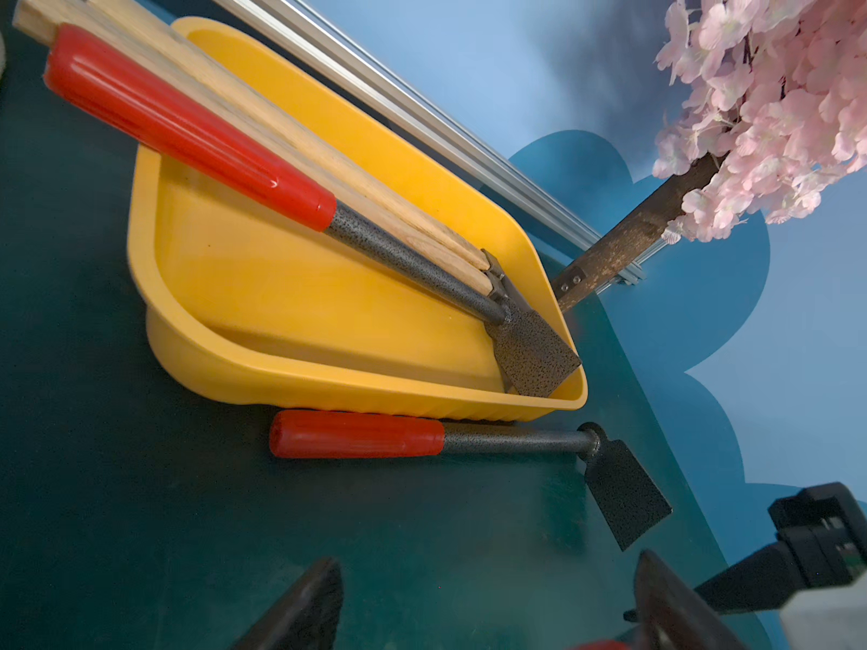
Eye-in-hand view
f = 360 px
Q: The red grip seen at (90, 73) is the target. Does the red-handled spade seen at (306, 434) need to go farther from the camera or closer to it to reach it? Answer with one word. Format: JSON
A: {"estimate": "closer"}
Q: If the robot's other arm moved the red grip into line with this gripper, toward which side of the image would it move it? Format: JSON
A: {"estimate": "right"}
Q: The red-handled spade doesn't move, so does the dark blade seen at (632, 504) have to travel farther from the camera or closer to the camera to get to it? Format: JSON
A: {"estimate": "closer"}
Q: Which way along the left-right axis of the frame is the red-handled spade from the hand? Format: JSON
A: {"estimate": "left"}
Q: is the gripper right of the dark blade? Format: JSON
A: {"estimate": false}
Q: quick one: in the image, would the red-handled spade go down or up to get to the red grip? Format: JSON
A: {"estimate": "up"}
